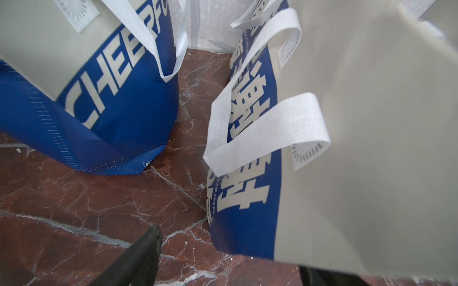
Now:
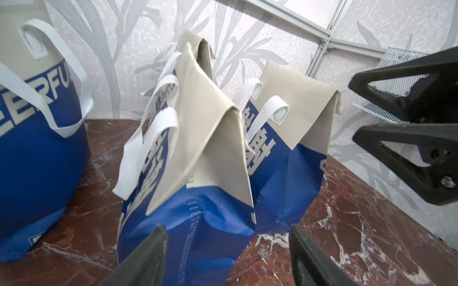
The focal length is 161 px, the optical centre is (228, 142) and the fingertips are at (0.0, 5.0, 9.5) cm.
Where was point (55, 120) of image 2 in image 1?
[159, 61]
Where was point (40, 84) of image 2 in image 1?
[148, 15]
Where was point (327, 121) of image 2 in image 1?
out of view
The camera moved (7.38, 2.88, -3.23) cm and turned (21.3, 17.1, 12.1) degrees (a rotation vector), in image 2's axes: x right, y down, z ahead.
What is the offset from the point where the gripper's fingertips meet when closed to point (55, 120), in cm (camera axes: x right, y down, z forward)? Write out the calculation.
In image 1: (159, 61)
Lens distortion: small
With the camera's turn undone = (159, 61) rotated by (-21.3, -17.1, -12.1) degrees = (91, 140)
Shift in x = 91 - 55 = 36 px
Pixels from centre = 91 - 228 = -137 px
Depth = (focal length · move right - pixels from centre · move ahead) / shift = (161 · 7.38 - (-137) · (-3.23)) / 36 = (1188.18 - 442.51) / 36 = 745.67 / 36 = 20.7 cm
Right of the camera ≈ -22.4 cm
Down from the camera ≈ -2.7 cm
Offset = (right, down, depth) - fingertips = (-22.4, -2.7, 20.7) - (0.0, 5.0, 9.5) = (-22.4, -7.7, 11.2) cm
Would the fingertips close on that exact spot? no
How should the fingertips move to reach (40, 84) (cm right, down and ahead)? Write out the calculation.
In image 1: (148, 15)
Lens distortion: small
With the camera's turn undone = (148, 15) rotated by (-21.3, -17.1, -12.1) degrees = (79, 100)
Shift in x = 79 - 40 = 39 px
Pixels from centre = 79 - 228 = -149 px
Depth = (focal length · move right - pixels from centre · move ahead) / shift = (161 · 7.38 - (-149) · (-3.23)) / 39 = (1188.18 - 481.27) / 39 = 706.91 / 39 = 18.1 cm
Right of the camera ≈ -21.2 cm
Down from the camera ≈ -6.2 cm
Offset = (right, down, depth) - fingertips = (-21.2, -6.2, 18.1) - (0.0, 5.0, 9.5) = (-21.2, -11.2, 8.6) cm
Would the fingertips close on that exact spot? no
